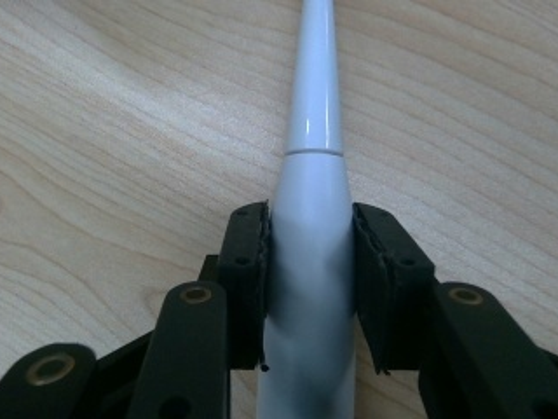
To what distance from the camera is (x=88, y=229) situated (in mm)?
114

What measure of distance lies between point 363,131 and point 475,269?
5.2 centimetres

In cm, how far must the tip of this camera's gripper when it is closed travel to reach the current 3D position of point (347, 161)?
2.4

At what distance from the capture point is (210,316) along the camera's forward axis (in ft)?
0.204

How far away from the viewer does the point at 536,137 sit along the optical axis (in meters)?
0.113

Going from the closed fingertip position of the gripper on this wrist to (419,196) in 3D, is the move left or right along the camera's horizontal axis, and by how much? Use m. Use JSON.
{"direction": "right", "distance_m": 0.034}

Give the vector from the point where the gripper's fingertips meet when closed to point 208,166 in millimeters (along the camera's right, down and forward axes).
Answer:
(-29, -19, 2)

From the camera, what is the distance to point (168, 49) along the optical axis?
11.7cm

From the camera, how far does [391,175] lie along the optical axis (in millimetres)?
113

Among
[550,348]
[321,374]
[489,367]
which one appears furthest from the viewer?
[550,348]

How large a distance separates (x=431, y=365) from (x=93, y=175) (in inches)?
4.10

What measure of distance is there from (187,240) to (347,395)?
0.201 feet

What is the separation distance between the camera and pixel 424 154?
0.372 ft

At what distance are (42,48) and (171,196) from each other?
2.48 inches

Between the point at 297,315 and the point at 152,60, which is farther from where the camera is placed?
the point at 152,60

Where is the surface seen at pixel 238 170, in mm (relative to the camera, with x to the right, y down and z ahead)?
(-12, -12, 114)

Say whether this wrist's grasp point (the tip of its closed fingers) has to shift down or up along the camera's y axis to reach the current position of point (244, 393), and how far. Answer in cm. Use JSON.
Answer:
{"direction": "down", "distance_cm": 4.1}

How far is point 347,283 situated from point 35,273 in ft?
0.309

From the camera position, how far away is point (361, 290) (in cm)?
8.4

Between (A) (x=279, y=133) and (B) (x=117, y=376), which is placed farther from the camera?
(A) (x=279, y=133)

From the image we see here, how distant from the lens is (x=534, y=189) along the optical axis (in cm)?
11.2

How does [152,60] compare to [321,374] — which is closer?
[321,374]

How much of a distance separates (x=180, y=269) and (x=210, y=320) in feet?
0.180

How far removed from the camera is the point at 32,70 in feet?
0.386

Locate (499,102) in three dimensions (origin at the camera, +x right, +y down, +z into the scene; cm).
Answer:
(6.6, -3.2, 11.4)

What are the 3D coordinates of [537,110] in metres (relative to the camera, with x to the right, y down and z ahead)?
(0.078, -0.030, 0.113)

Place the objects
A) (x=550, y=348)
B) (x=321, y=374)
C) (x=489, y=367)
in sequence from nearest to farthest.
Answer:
(x=489, y=367) < (x=321, y=374) < (x=550, y=348)
